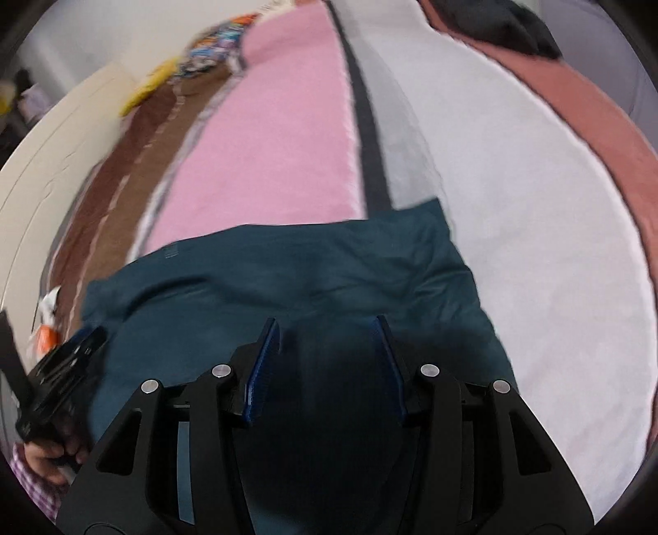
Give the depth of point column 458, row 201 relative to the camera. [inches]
7.8in
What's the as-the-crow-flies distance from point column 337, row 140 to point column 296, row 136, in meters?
0.069m
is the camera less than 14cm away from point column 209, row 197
no
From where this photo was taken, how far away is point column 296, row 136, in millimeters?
316mm
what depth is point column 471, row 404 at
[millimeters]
61mm
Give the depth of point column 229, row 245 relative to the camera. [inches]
7.5in
